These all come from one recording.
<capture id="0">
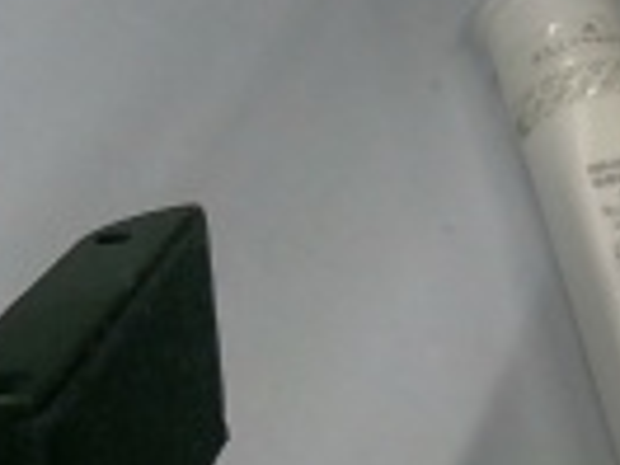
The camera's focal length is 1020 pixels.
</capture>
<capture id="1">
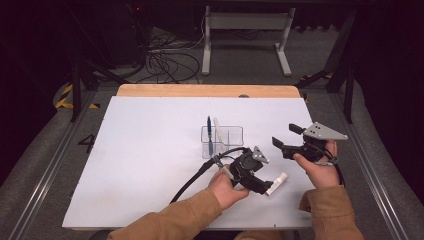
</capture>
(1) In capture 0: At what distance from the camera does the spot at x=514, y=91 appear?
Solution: roughly 6.7 inches
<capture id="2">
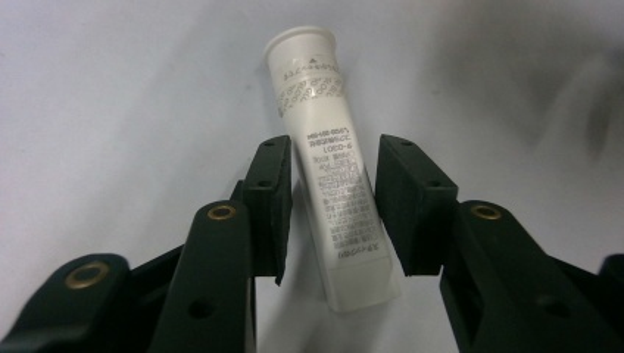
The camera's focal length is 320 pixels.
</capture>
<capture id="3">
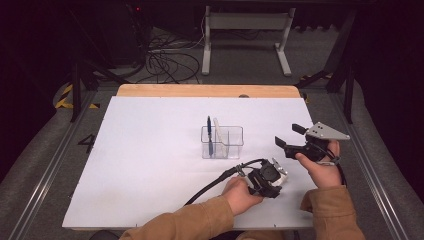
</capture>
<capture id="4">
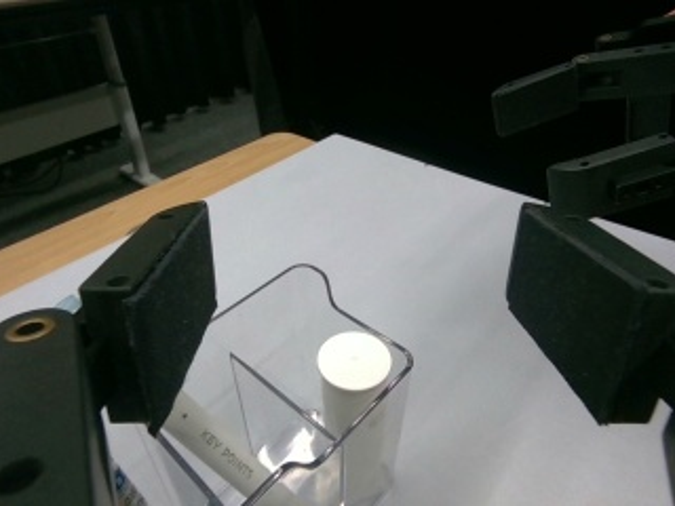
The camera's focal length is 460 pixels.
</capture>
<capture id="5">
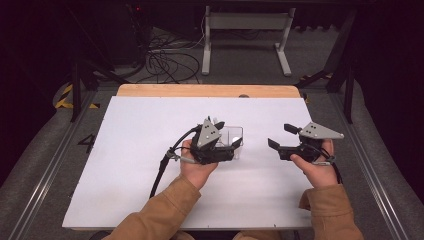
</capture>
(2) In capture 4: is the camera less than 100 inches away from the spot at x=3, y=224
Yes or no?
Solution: yes
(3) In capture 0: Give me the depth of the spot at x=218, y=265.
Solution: roughly 6.8 inches
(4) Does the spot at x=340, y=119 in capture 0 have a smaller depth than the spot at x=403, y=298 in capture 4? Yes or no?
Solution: yes
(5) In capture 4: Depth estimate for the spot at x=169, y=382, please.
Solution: roughly 3.4 inches
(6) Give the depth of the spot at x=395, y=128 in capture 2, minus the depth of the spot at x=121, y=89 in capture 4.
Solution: -57.9 inches
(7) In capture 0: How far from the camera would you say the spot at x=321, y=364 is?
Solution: roughly 6.4 inches
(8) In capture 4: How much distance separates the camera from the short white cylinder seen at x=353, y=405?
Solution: roughly 6.2 inches
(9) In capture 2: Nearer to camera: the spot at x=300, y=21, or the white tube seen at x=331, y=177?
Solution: the white tube seen at x=331, y=177
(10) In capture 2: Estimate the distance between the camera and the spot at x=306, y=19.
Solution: roughly 5.3 inches
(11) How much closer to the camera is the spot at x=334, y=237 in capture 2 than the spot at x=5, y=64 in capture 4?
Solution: 61.5 inches
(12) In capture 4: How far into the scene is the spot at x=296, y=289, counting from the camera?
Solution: roughly 7.5 inches
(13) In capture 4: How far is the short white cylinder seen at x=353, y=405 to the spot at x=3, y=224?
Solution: roughly 75.4 inches
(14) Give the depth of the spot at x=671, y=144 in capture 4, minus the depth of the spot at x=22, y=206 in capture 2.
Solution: 1.9 inches
